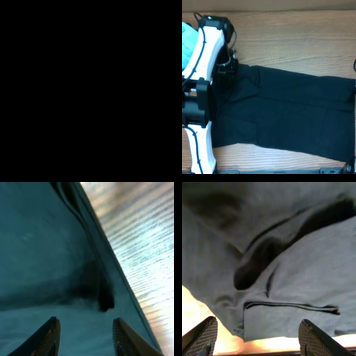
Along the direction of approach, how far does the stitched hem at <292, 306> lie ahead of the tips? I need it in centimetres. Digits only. 14.0
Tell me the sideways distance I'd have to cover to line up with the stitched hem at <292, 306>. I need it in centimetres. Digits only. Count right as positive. 5.5
